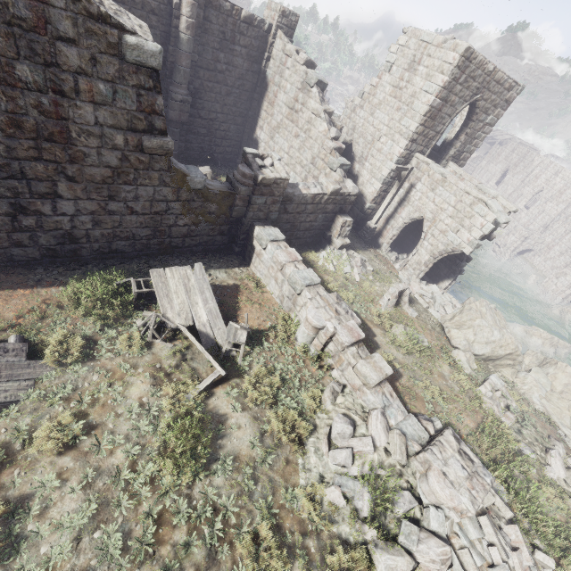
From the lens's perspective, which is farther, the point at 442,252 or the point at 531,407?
the point at 442,252

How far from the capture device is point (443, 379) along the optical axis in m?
10.0

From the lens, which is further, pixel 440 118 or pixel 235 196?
pixel 440 118

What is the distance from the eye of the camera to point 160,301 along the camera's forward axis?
7.79 metres

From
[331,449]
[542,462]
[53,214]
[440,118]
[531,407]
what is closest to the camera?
[331,449]

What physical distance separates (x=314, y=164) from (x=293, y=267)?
7405 mm

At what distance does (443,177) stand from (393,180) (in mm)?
2860

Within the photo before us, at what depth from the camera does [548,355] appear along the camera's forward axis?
1988 cm

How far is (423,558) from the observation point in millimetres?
5367

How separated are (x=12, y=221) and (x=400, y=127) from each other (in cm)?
1683

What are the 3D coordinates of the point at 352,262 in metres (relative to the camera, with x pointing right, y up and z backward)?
(3.27, 1.11, -13.87)

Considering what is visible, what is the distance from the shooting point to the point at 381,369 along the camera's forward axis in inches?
298

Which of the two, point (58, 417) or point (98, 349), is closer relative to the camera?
point (58, 417)

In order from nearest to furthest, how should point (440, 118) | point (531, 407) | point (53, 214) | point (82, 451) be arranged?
point (82, 451) < point (53, 214) < point (531, 407) < point (440, 118)

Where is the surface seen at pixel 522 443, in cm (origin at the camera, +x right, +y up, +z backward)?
(718, -480, -865)

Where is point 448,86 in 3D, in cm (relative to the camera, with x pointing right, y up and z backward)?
(774, 948, -1357)

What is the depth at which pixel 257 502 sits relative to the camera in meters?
5.42

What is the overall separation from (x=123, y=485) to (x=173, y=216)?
7.16 m

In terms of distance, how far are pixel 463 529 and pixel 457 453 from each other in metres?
1.38

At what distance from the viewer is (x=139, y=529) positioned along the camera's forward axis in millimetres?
4676

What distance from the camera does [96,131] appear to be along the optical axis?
657 centimetres

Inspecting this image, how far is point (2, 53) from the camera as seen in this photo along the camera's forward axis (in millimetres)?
5043

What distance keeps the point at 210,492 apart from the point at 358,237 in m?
15.0
